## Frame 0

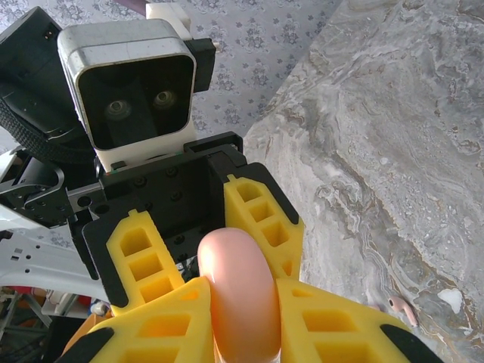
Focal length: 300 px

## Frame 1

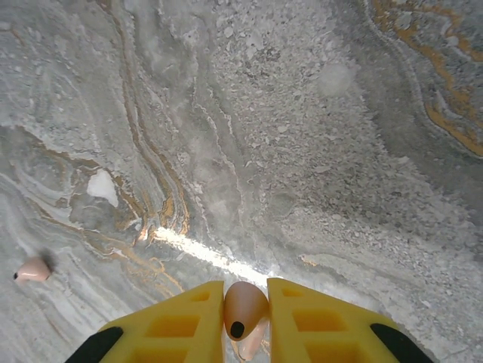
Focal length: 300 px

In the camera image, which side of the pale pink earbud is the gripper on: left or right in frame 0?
left
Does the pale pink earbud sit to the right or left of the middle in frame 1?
left
